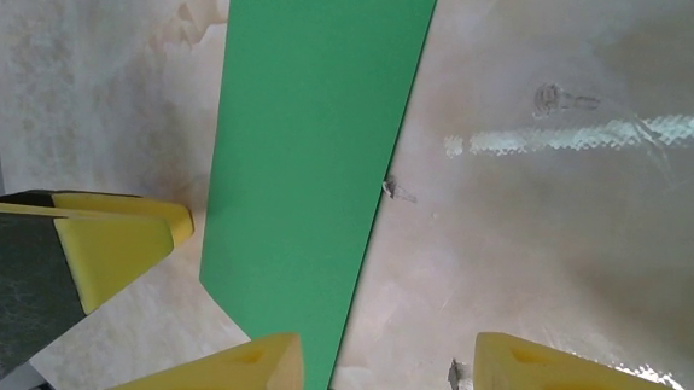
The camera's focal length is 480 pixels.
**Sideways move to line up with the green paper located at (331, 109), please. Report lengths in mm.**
left by 18

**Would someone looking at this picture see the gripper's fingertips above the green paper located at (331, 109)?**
no

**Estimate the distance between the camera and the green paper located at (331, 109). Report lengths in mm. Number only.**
154

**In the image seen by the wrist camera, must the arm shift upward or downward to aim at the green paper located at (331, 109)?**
up

